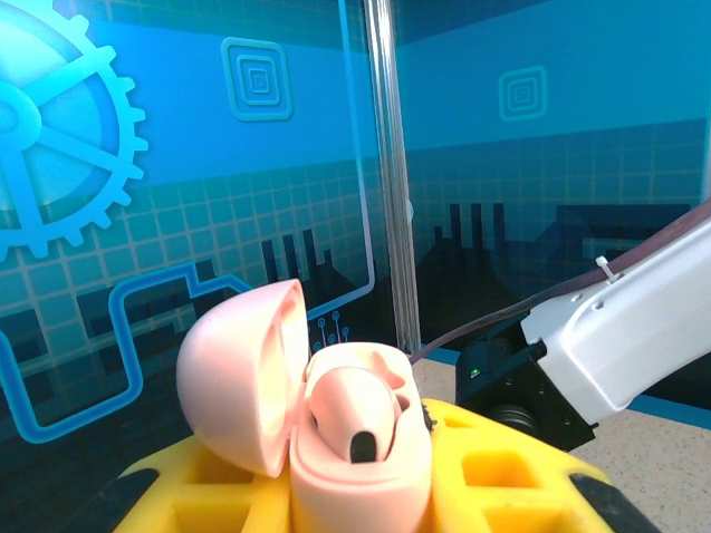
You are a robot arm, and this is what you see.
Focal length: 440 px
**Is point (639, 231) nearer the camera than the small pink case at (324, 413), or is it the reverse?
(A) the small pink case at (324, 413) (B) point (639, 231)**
(A) the small pink case at (324, 413)

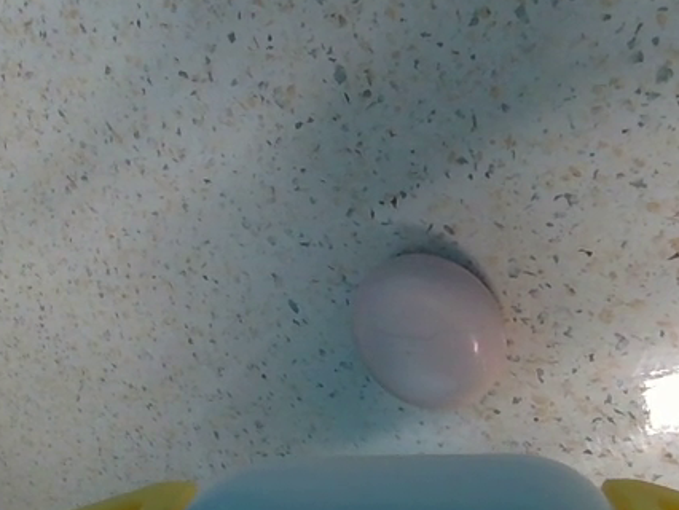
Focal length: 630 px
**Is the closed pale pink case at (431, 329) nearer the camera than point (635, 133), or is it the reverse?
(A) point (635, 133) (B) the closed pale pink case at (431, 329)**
(A) point (635, 133)

